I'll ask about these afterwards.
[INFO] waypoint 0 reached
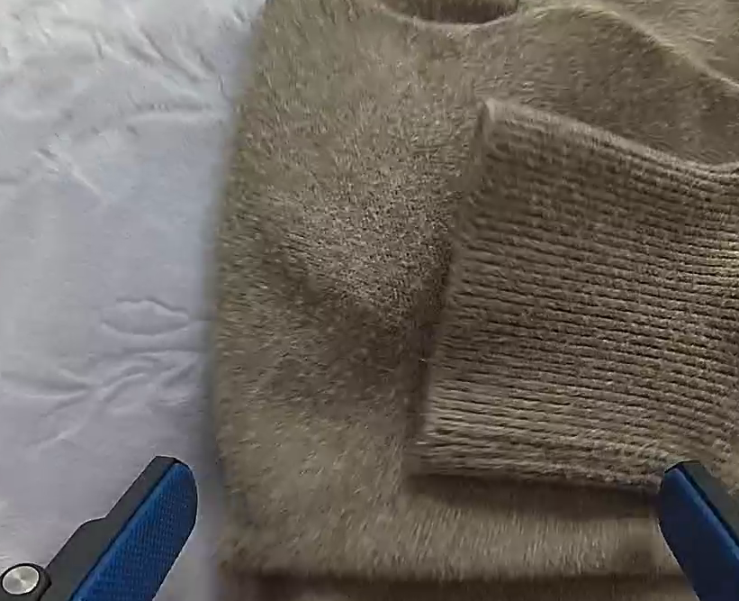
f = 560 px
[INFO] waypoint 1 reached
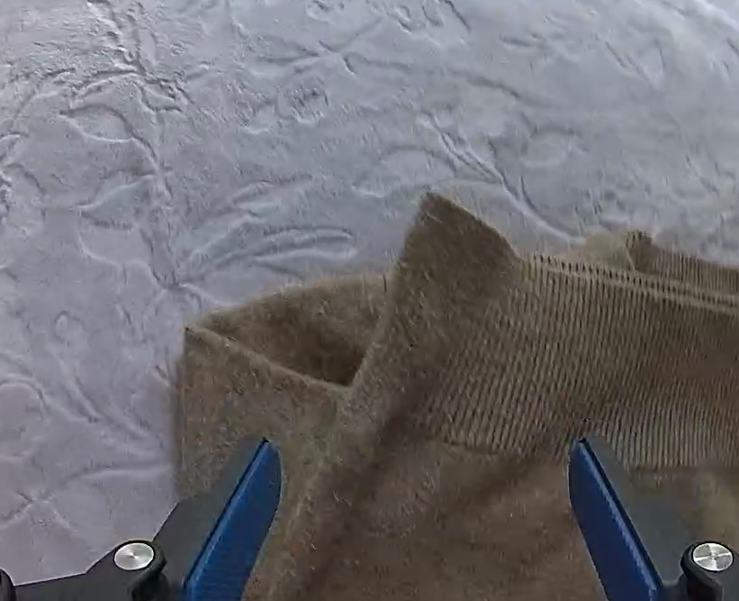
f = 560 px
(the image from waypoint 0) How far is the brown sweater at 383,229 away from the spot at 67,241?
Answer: approx 9.6 centimeters
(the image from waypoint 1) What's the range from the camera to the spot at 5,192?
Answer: Depth: 19.0 centimeters.
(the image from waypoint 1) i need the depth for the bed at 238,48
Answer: Around 22.5 centimeters.
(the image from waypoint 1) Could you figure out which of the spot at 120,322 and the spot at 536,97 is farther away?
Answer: The spot at 536,97 sits farther back.
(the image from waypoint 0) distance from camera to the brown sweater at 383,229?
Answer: Roughly 13.7 centimeters from the viewpoint.
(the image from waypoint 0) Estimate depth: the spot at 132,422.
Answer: Depth: 13.9 centimeters.
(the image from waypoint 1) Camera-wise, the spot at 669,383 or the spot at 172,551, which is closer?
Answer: Closer: the spot at 172,551
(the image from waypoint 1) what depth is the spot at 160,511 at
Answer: The spot at 160,511 sits about 17.8 centimeters away.
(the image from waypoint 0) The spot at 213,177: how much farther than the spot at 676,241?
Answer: About 2.0 centimeters.
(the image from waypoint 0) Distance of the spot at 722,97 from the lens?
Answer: 14.3 centimeters.
